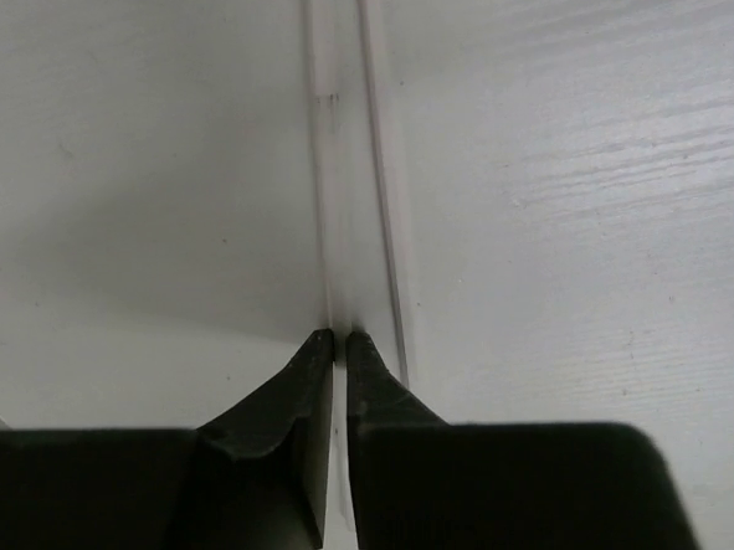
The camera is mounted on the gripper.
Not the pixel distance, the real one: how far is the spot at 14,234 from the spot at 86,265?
21 mm.
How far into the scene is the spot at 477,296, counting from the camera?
135 mm.
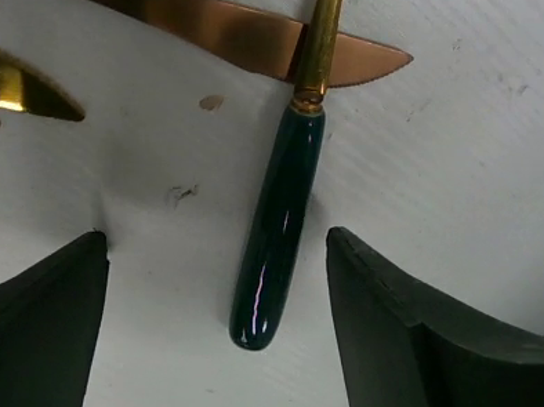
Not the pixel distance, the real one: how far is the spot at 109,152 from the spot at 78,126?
10 mm.
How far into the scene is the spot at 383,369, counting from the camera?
95 mm.
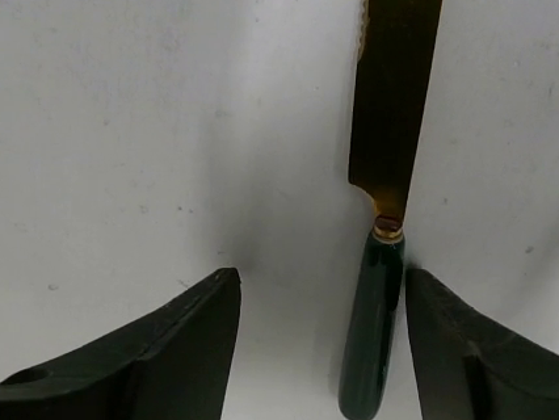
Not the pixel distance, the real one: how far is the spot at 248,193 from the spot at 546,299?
90 mm.
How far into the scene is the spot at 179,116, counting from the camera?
127 mm.
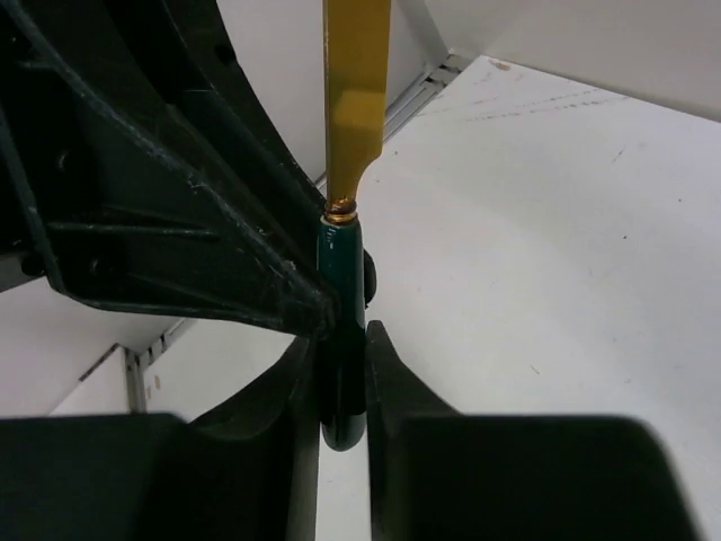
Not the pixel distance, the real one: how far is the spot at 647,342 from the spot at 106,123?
366 mm.
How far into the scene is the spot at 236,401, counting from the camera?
83 mm.
